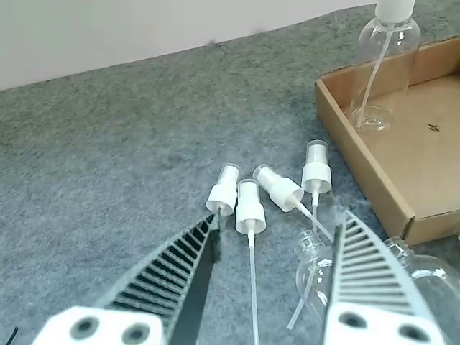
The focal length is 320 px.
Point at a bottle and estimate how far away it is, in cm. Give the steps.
Location: (392, 35)
Endpoints: (356, 60), (412, 69)
Apparent size = sqrt((412 - 356)^2 + (69 - 60)^2) = 57 px
Actual size: about 4.2 cm
Depth = focal length * actual size / apparent size = 320 * 4.2 / 57 = 23.6 cm
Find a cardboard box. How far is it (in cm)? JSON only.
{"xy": [405, 168], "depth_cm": 25.9}
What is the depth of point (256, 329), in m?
0.209
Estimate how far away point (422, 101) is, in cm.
29.8
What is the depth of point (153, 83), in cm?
41.0
